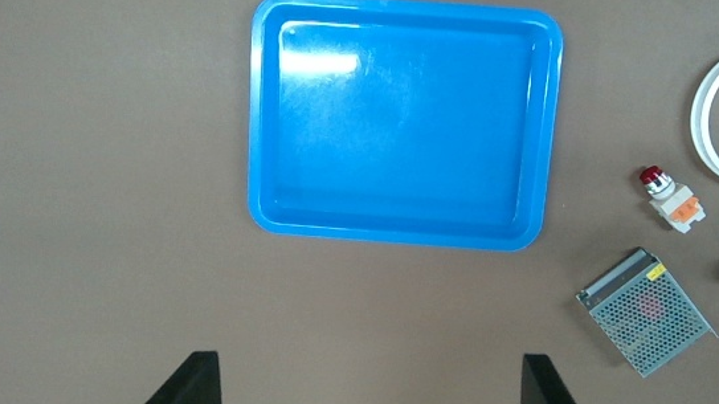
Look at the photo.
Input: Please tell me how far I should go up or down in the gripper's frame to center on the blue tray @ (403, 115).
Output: 10.8 cm up
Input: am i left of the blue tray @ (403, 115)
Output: yes
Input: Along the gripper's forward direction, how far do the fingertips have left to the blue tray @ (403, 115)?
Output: about 43.6 cm
